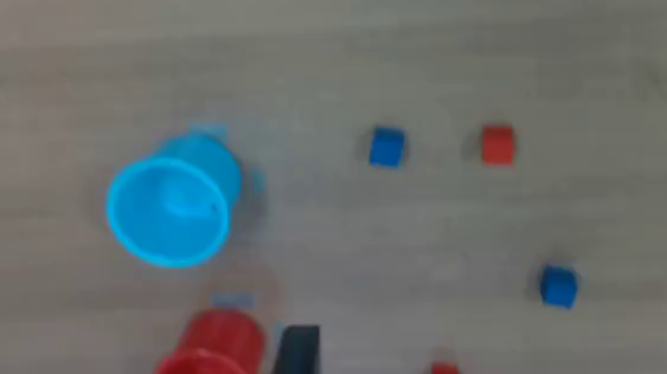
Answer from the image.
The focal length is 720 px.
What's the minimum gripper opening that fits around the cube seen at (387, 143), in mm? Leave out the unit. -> 27
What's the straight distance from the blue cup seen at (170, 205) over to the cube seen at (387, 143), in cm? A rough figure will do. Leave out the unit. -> 21
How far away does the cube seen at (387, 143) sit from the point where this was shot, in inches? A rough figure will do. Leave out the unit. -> 24
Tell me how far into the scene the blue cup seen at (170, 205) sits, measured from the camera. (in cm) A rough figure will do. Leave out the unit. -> 66
